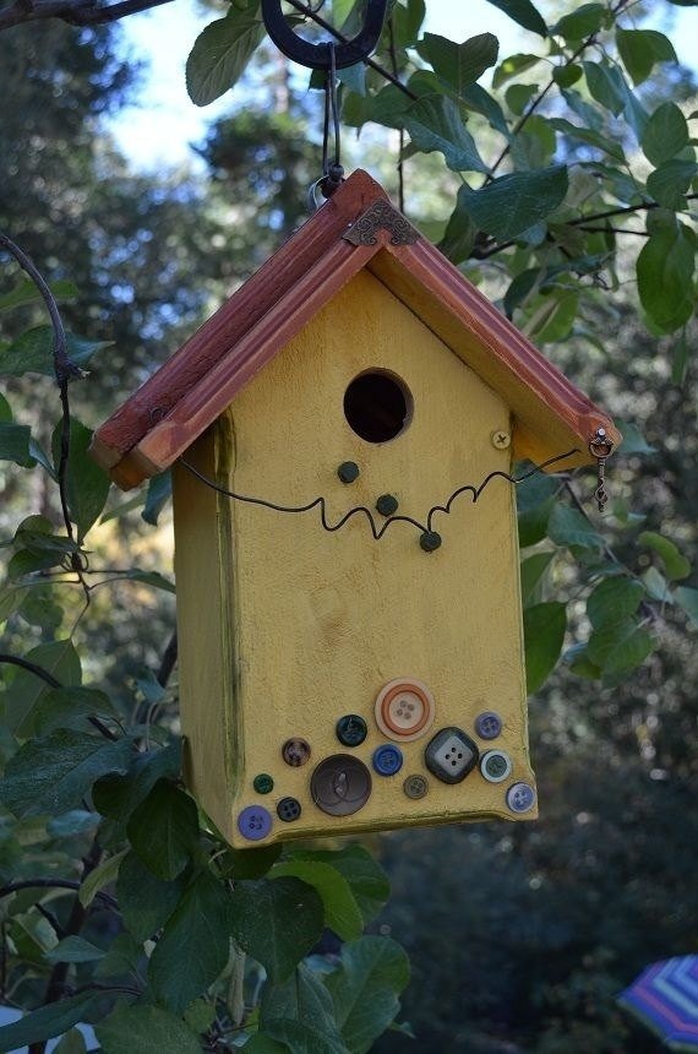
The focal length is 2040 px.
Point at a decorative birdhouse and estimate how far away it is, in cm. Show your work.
Location: (353, 530)
Opposite edges: (348, 829), (358, 172)
Size in pixels = sqrt((358 - 348)^2 + (829 - 172)^2) = 657 px
True size: about 29.0 cm
Depth = focal length * true size / size in pixels = 2040 * 29.0 / 657 = 90.0 cm
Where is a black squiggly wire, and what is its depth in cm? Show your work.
Location: (366, 510)
Opposite edges: (201, 481), (576, 451)
Size in pixels = sqrt((576 - 201)^2 + (481 - 451)^2) = 376 px
True size: about 16.6 cm
Depth = focal length * true size / size in pixels = 2040 * 16.6 / 376 = 90.1 cm
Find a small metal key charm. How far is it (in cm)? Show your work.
Location: (600, 455)
Opposite edges: (600, 428), (601, 511)
Size in pixels = sqrt((601 - 600)^2 + (511 - 428)^2) = 83 px
True size: about 3.7 cm
Depth = focal length * true size / size in pixels = 2040 * 3.7 / 83 = 90.9 cm
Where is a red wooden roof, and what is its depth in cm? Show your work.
Location: (301, 299)
Opposite edges: (99, 428), (511, 325)
Size in pixels = sqrt((511 - 99)^2 + (428 - 325)^2) = 425 px
True size: about 18.6 cm
Depth = focal length * true size / size in pixels = 2040 * 18.6 / 425 = 89.3 cm
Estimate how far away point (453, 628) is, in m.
0.915
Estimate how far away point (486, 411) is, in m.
0.932
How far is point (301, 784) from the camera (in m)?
0.879
